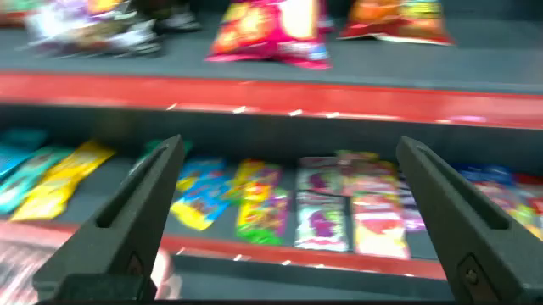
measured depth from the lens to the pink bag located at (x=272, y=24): 36 cm
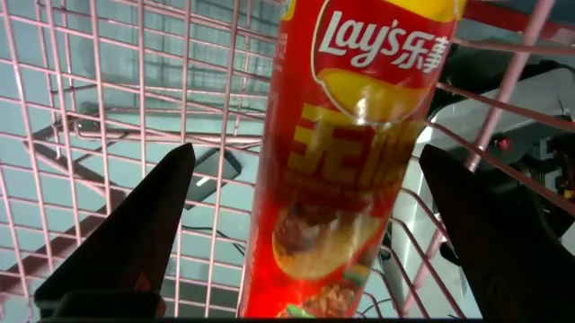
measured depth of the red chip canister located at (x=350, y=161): 10 cm
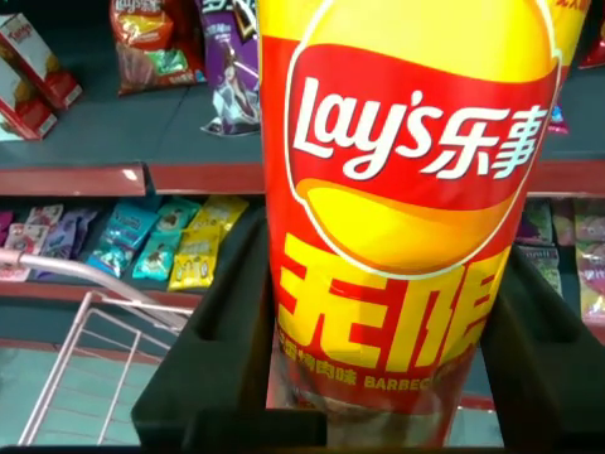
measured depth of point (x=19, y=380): 165 cm
